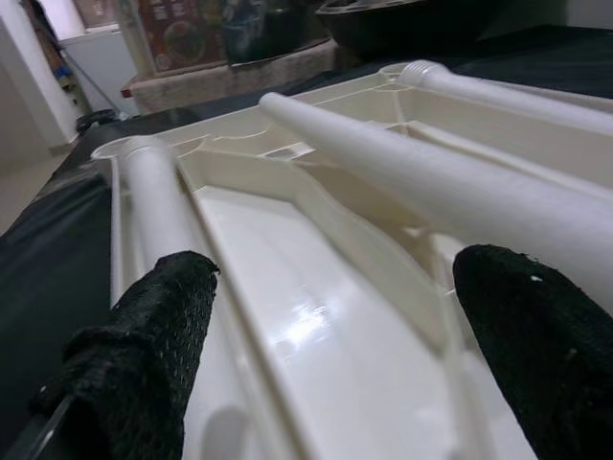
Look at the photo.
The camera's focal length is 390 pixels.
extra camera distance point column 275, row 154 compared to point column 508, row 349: 28.7 cm.
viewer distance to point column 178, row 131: 36.9 cm.
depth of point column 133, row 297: 7.5 cm.
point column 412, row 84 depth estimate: 39.1 cm.
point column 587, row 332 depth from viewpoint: 6.2 cm.
